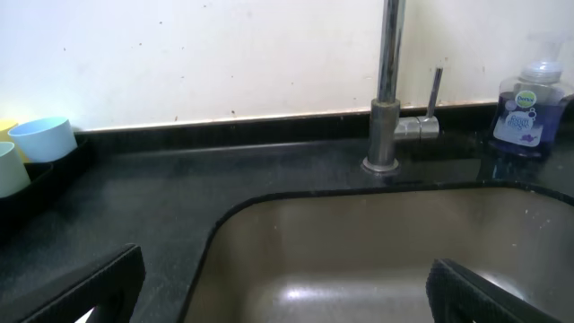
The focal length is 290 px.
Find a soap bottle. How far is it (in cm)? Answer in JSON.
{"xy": [534, 98], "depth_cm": 39.9}
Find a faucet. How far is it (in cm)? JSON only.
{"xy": [391, 128], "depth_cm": 38.5}
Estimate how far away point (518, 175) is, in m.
0.386
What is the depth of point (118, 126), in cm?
50.2
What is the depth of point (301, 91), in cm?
47.2
